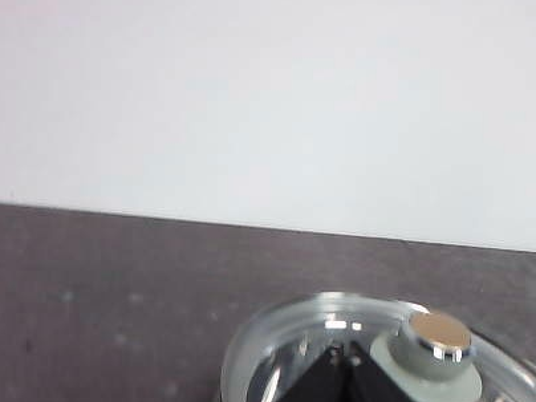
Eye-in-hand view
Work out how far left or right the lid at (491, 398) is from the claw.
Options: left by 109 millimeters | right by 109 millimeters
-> right by 109 millimeters
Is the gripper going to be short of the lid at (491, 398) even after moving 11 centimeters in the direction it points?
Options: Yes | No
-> Yes
